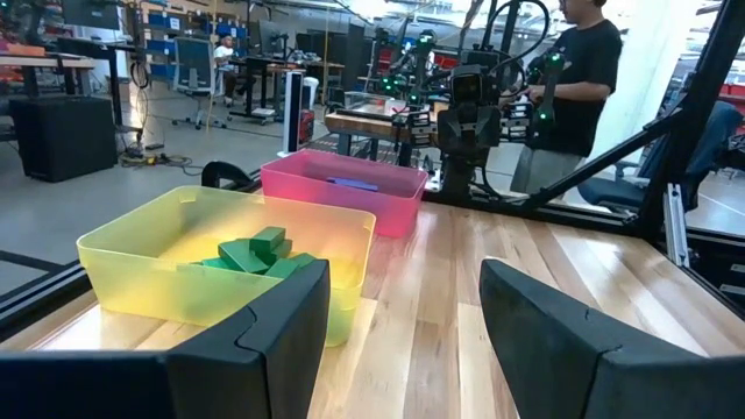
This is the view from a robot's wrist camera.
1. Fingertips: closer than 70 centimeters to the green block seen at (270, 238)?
Yes
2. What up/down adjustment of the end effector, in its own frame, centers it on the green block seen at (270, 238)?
11.7 centimeters down
